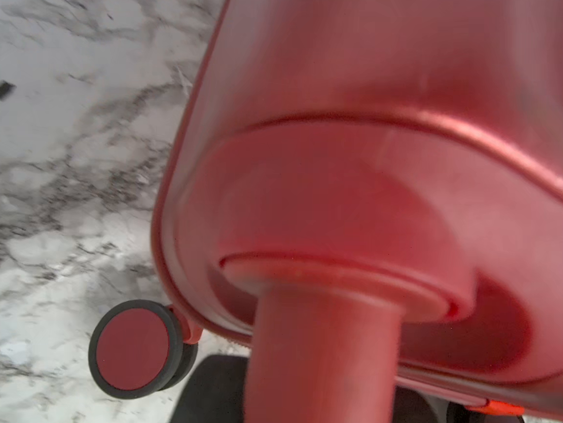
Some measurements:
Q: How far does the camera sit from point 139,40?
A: 29.7 cm
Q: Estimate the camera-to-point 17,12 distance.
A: 26.4 cm
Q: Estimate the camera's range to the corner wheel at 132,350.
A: 19.0 cm
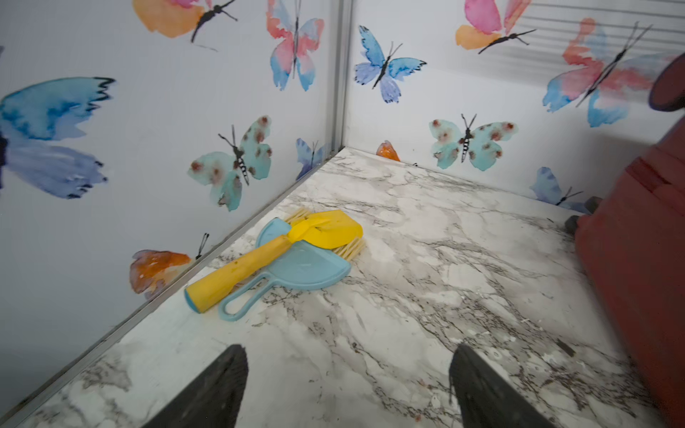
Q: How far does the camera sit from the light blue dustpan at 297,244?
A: 28.9 cm
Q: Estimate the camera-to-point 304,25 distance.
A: 38.9 cm
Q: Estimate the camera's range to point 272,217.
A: 34.7 cm
